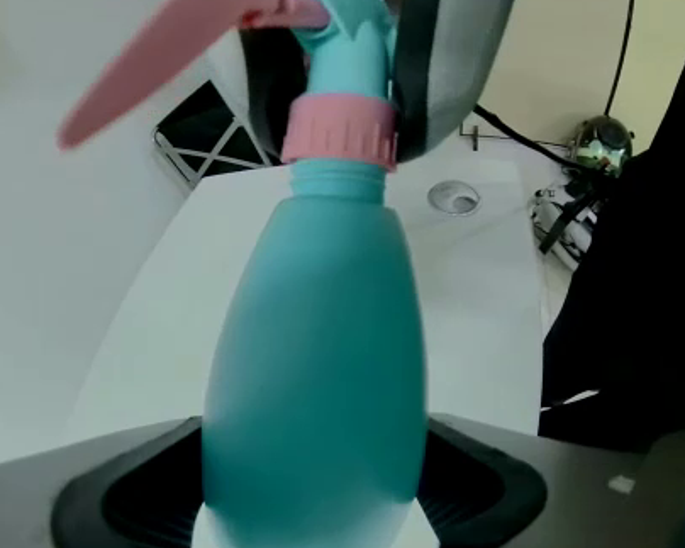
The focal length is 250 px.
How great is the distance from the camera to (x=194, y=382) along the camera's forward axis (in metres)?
0.25

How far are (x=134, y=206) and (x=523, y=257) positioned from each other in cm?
131.3

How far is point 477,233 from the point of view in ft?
0.94

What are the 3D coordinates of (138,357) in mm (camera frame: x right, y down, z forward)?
(-299, 120, 292)

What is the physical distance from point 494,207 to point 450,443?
12.53 inches

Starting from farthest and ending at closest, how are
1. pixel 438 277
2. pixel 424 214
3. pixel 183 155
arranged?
pixel 183 155 → pixel 424 214 → pixel 438 277

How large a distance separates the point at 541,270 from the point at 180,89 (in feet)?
6.21

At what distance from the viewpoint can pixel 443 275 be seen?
26.8cm

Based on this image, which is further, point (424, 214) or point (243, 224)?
point (243, 224)

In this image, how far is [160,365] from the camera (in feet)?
0.91

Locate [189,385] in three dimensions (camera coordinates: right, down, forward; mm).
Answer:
(-182, 133, 253)

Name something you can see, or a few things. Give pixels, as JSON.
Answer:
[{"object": "spray bottle", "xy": [321, 360]}]

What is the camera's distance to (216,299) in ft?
1.03

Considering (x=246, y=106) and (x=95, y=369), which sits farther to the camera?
(x=95, y=369)

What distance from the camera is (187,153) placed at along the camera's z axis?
0.97 metres

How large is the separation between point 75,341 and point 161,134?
0.96 metres

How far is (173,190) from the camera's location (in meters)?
1.09

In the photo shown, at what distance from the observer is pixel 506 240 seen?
27.4 centimetres
